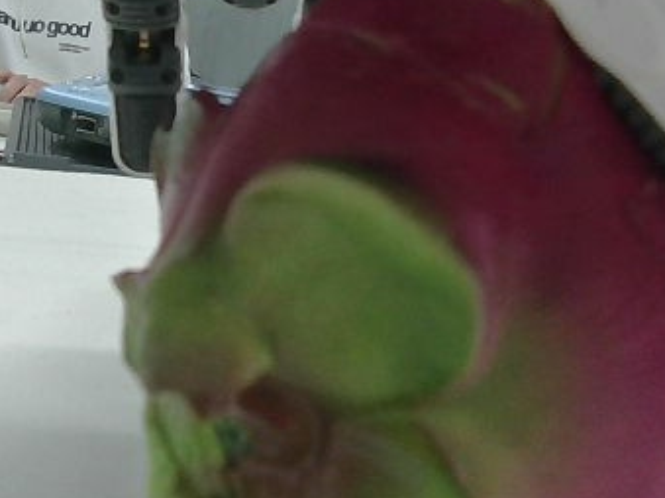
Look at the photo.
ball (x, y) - no ball in this image
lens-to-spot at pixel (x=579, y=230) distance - 9.1 cm
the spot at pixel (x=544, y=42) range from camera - 8.8 cm
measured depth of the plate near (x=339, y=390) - not found
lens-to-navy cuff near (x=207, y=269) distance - not visible
